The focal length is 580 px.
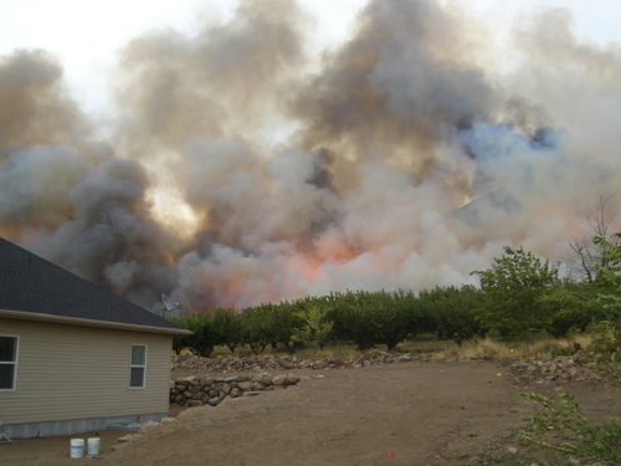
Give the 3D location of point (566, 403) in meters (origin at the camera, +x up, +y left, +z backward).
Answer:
(-1.43, -2.15, -4.81)

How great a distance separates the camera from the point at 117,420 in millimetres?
17792

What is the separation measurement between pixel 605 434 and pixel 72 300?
1642 centimetres

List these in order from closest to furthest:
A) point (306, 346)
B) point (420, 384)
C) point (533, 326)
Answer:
1. point (420, 384)
2. point (533, 326)
3. point (306, 346)

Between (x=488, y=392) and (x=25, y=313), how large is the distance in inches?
529

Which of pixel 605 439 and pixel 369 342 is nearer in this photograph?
pixel 605 439

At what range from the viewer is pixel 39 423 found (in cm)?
1556

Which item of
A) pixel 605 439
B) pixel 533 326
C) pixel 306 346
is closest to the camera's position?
pixel 605 439

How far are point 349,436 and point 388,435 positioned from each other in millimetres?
871

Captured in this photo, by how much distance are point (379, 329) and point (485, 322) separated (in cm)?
1073

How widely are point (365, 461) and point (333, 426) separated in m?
3.24

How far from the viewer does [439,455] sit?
35.6 feet

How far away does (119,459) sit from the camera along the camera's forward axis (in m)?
12.5

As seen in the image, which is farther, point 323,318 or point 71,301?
point 323,318

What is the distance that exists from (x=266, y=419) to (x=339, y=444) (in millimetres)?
3236

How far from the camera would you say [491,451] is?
34.5ft

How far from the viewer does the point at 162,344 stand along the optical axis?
19947mm

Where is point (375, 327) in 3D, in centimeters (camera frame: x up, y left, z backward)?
(-604, -418, -3683)

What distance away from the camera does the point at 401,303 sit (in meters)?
38.9

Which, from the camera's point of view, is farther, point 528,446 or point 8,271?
point 8,271

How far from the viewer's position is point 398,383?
66.3ft

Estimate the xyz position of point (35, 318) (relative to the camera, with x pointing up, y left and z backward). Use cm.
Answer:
(-227, 727, -1538)

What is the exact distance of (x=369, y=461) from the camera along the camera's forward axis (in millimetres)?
10882
